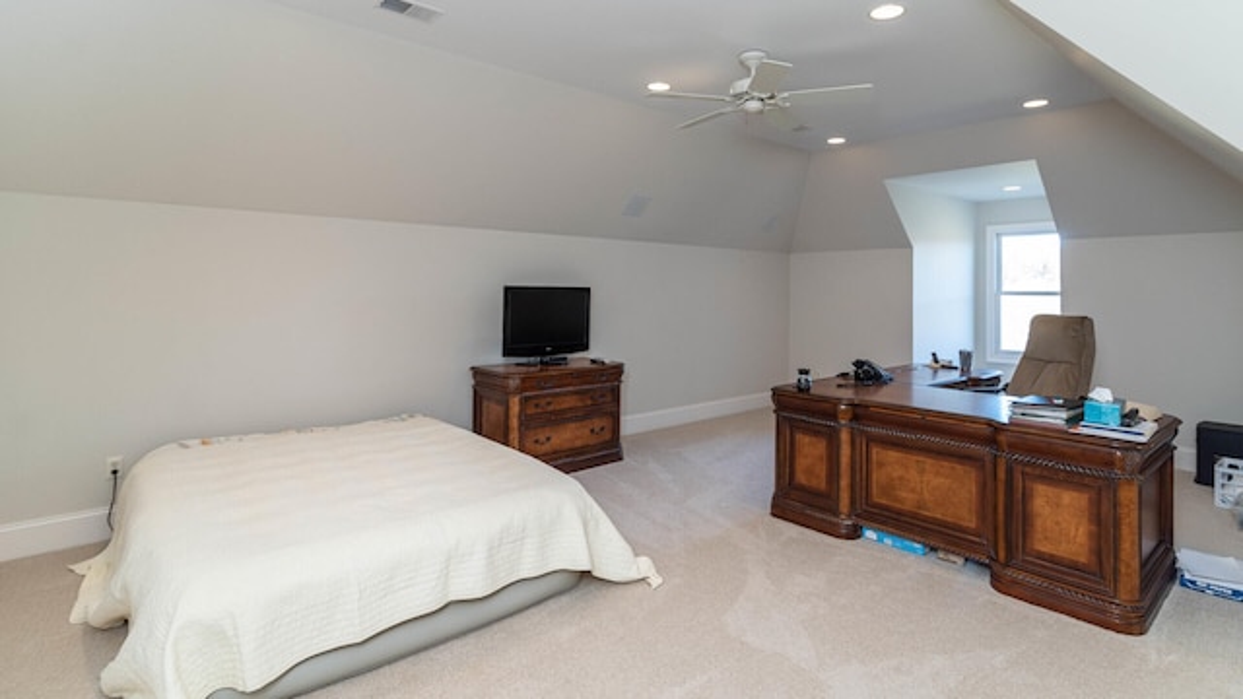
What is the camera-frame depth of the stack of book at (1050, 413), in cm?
291.0
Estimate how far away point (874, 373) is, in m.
4.12
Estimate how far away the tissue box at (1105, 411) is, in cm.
272.9
